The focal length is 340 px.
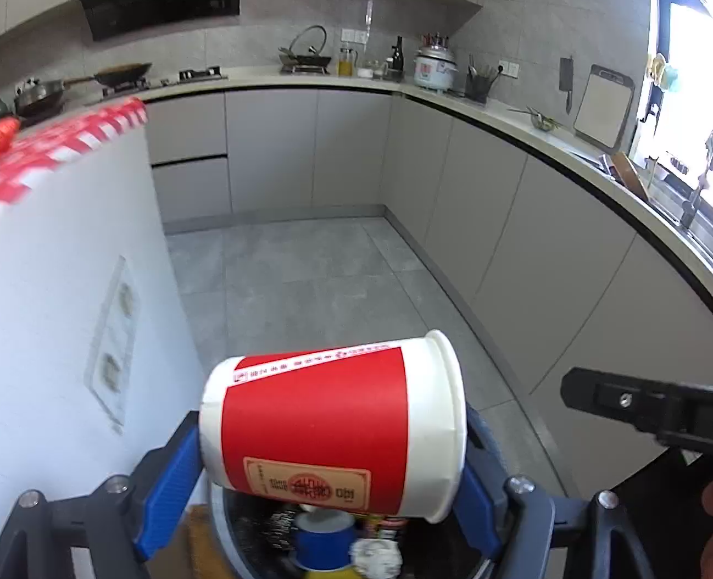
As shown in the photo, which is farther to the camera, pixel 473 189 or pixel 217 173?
pixel 217 173

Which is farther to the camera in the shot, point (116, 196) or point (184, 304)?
point (184, 304)

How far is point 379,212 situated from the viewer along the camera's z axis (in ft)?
6.591

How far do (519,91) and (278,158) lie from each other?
53.47 inches

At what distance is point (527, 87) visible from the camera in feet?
4.506

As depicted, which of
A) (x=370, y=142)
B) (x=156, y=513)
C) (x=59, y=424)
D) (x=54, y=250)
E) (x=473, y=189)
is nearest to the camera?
(x=156, y=513)

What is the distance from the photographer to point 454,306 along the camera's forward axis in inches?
58.08

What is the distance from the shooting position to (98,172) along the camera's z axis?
0.252 m

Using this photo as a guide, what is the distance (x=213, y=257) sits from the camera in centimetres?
151.5

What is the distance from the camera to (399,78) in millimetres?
1739

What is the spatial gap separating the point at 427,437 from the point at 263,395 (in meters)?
0.051

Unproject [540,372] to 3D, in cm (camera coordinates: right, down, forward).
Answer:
(62.6, 25.7, 98.5)

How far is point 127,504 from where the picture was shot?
0.181 ft

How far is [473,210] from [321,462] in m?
1.289

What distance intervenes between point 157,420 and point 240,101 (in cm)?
145.5

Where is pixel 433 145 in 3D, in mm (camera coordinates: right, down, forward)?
(353, -644, 1377)

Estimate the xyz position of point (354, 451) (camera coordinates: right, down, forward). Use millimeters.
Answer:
(0, 45, 86)

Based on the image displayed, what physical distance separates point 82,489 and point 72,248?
0.195m

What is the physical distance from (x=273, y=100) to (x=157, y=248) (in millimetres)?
1201

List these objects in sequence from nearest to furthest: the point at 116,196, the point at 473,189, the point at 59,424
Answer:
the point at 59,424 → the point at 116,196 → the point at 473,189

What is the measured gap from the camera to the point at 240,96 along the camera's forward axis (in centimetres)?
131.1

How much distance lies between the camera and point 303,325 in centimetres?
126.1

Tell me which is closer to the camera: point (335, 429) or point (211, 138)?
point (335, 429)
